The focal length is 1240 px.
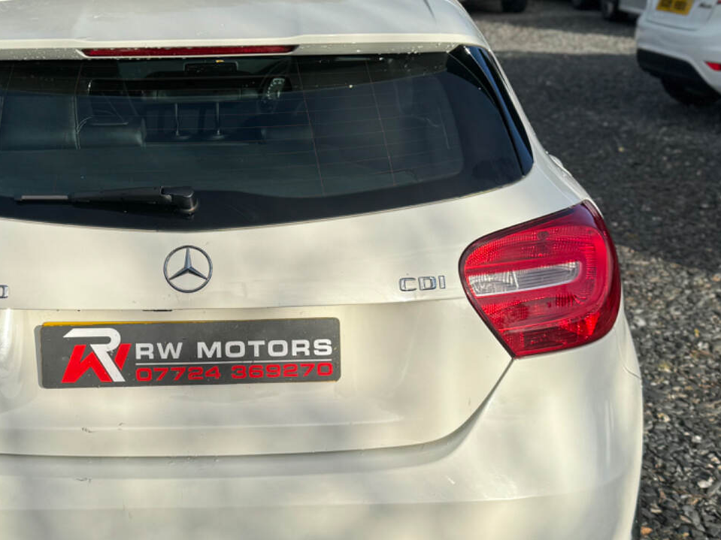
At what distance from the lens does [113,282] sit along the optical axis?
87.3 inches

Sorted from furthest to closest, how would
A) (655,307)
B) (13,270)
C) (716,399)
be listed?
1. (655,307)
2. (716,399)
3. (13,270)

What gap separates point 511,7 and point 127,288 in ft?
59.8

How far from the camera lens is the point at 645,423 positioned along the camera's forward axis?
4.49 meters

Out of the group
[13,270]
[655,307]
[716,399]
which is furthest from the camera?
[655,307]

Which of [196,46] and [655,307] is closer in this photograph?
[196,46]

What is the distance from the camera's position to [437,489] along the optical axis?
7.69ft

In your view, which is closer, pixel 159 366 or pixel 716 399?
pixel 159 366

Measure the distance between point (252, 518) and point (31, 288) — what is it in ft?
1.94

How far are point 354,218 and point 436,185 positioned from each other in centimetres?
20

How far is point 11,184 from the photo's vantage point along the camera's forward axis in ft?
7.62

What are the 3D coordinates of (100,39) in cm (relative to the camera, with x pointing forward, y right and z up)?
(241, -51, 46)

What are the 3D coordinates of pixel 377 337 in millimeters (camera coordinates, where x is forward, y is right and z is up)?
(2304, 29, -125)

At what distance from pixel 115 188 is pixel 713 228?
5.38 meters

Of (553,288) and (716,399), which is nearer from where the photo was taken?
(553,288)

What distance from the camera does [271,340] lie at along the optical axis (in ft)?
7.45

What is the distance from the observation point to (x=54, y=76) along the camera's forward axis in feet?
8.04

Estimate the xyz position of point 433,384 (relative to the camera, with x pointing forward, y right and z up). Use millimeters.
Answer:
(2342, 135, -216)

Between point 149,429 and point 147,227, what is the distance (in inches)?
14.9

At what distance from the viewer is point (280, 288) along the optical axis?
224 cm

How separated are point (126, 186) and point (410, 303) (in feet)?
1.89

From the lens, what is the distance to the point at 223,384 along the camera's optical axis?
228 cm

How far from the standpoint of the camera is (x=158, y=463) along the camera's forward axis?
228cm
